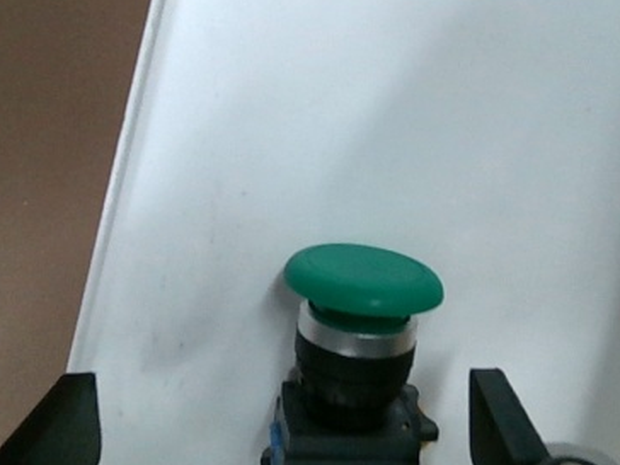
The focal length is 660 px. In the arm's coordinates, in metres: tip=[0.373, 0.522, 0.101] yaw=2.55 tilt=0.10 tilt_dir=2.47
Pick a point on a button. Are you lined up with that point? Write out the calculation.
Button: at (355, 406)
Where the gripper would land: (282, 382)
Offset right in the picture ≈ 0.017 m
Offset up in the picture ≈ 0.000 m
Picture right, in the arm's axes = (cos(yaw), sin(yaw)) = (cos(2.55), sin(2.55)) = (-0.830, 0.558)
Picture up, in the arm's axes = (-sin(yaw), cos(yaw)) = (-0.558, -0.830)
Move = offset right × picture right + offset up × picture up = 0.017 × (-0.830, 0.558) + 0.000 × (-0.558, -0.830) = (-0.014, 0.009) m
New position = tip + move = (0.373, 0.522) + (-0.014, 0.009) = (0.359, 0.531) m
Length of the move = √((-0.014)² + 0.009²) = 0.017 m
Lined up (within 0.02 m)? 0.017 < 0.02, so yes
